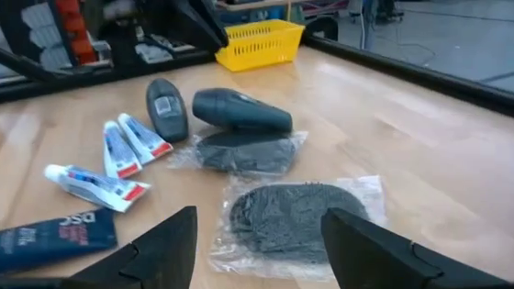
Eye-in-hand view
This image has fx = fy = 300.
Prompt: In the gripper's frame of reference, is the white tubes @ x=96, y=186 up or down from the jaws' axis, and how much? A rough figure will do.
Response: 0.05 m down

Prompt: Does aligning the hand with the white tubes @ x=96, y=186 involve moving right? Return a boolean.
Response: false

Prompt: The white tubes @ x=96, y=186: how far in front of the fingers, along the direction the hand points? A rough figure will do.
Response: approximately 0.13 m

